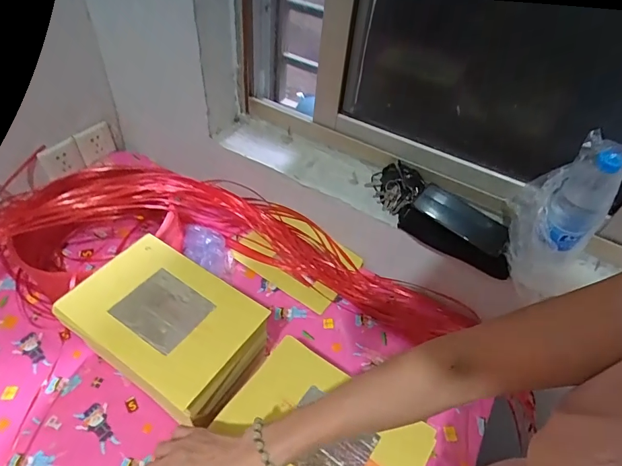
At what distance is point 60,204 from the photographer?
699 mm

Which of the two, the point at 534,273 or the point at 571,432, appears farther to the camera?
the point at 534,273

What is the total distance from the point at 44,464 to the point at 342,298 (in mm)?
511

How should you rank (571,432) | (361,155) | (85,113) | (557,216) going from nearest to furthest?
1. (571,432)
2. (557,216)
3. (361,155)
4. (85,113)

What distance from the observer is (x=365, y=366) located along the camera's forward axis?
680 mm

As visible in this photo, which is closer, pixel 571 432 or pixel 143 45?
pixel 571 432

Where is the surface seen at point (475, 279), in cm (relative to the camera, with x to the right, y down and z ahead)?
(30.3, 8.5, 74.2)

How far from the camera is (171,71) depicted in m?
0.855

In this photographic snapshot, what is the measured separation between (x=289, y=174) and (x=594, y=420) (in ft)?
2.081

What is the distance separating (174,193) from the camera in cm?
75.5

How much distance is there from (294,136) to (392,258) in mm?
335

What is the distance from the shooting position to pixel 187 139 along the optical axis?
963 millimetres

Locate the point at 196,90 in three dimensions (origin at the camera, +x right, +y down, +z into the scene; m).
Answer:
(-0.241, -0.299, 0.846)

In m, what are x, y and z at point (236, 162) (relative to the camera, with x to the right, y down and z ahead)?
(-0.160, -0.151, 0.866)

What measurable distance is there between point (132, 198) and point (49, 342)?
0.273 m

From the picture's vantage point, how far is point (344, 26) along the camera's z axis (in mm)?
801

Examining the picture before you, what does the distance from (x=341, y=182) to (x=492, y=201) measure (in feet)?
0.912

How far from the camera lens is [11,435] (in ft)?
1.874

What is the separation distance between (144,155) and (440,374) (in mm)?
921

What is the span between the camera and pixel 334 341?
2.302 feet

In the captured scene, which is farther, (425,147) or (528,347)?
(425,147)

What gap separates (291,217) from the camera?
85.8cm

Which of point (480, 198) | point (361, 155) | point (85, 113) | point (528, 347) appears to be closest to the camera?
point (528, 347)
